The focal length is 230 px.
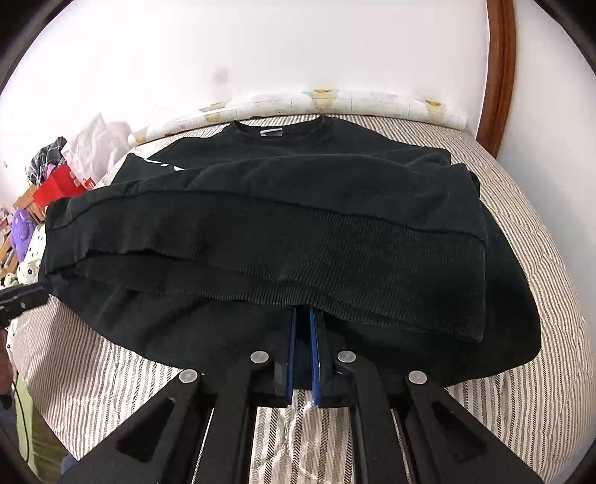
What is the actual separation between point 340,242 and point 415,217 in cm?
4.8

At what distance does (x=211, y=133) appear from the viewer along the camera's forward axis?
0.441 m

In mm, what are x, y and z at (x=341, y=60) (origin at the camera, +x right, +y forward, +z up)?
(86, 379, 428)

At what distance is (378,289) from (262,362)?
6.5 centimetres

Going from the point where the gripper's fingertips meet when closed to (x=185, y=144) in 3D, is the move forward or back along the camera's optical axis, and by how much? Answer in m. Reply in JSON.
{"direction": "forward", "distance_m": 0.223}

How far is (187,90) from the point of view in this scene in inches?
17.48

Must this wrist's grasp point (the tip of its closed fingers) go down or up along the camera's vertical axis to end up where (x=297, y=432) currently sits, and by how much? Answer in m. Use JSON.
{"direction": "down", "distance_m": 0.077}

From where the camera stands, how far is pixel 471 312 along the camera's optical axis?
97 millimetres

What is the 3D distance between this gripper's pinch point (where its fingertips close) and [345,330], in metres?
0.027

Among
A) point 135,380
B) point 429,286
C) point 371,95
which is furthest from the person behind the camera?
point 371,95

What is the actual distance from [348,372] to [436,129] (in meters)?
0.549

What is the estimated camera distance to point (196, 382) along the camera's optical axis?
61mm

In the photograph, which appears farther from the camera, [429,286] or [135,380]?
[135,380]

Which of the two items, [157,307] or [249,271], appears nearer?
[249,271]

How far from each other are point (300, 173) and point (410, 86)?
0.497 metres

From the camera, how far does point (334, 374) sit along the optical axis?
0.074 metres

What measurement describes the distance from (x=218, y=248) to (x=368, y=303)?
0.090m

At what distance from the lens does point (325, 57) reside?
37.9cm

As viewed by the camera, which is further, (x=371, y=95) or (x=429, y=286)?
(x=371, y=95)

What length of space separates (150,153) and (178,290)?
485mm

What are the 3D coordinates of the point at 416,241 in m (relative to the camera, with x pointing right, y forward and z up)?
(0.062, 0.115, 0.006)

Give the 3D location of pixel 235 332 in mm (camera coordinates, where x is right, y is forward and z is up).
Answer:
(-43, 138, -53)

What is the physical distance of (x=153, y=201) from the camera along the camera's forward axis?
14.1cm

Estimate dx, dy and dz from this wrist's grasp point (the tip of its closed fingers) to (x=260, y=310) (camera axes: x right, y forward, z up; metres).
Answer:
(-0.029, 0.016, -0.003)

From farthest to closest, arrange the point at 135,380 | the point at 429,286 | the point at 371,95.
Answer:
the point at 371,95 → the point at 135,380 → the point at 429,286

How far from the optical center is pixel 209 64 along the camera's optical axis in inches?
15.52

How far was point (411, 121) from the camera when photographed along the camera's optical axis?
42.4 cm
